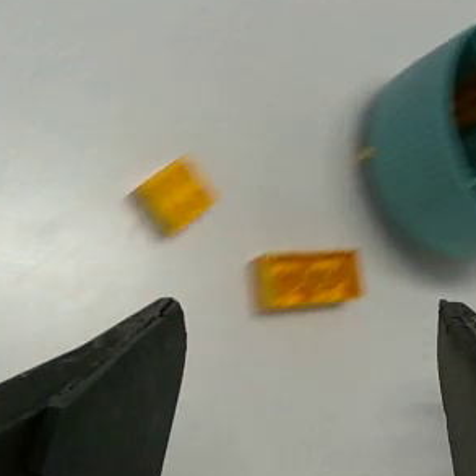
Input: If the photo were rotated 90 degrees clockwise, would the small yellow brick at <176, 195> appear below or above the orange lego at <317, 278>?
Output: above
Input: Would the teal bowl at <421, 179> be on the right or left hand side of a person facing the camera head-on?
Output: left
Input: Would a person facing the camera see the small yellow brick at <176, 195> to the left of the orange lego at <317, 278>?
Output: no
